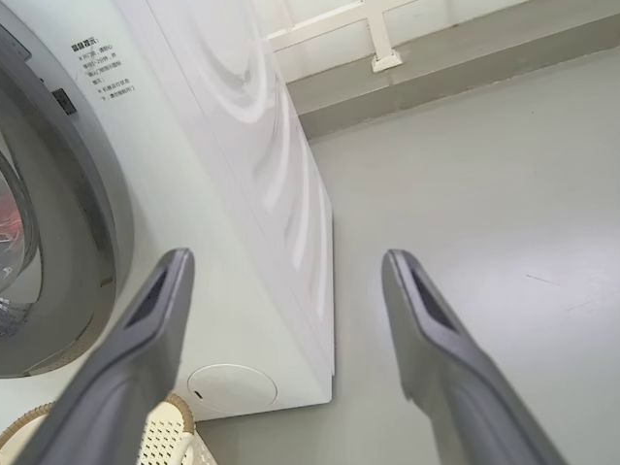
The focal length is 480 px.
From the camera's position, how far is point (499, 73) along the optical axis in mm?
1054

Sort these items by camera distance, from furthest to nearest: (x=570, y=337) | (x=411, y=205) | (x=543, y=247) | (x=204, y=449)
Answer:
(x=411, y=205)
(x=543, y=247)
(x=570, y=337)
(x=204, y=449)

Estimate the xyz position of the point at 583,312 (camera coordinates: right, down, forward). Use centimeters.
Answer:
(31.9, 9.2, 59.2)

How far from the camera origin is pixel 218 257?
0.443 metres

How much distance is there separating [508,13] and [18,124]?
1190 millimetres

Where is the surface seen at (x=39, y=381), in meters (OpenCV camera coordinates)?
(-0.343, 0.189, 0.591)

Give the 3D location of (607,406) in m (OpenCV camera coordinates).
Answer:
(0.294, 0.171, 0.509)

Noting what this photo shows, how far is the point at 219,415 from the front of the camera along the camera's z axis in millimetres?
616

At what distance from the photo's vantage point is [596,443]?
0.489 meters

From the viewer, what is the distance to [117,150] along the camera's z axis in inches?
14.71

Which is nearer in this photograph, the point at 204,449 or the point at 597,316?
the point at 204,449

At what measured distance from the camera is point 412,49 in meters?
1.195

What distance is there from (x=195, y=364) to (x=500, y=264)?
432 mm

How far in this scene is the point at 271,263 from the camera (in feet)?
1.575

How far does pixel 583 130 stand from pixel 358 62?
58.5 cm

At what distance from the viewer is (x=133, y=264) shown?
1.484 feet

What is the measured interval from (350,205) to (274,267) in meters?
0.448

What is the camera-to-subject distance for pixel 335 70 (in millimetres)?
1249

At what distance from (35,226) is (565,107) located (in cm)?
90.7

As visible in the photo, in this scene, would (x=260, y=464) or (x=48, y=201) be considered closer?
(x=48, y=201)

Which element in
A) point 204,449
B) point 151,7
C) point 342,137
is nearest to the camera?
point 151,7

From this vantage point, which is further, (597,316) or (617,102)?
(617,102)

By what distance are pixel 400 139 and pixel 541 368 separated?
589mm
